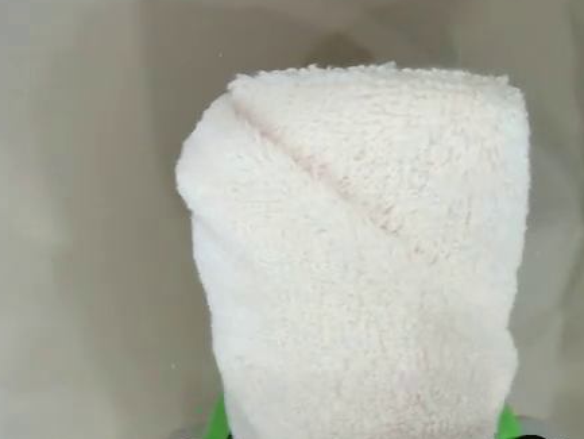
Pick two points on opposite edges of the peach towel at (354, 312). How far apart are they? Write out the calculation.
Real size ≈ 6.0 cm
Edges: (210, 317), (511, 307)
Size in the image = sqrt((511 - 210)^2 + (317 - 307)^2) = 301 px
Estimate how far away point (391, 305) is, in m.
0.09
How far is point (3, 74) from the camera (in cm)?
11.3
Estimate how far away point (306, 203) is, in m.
0.08
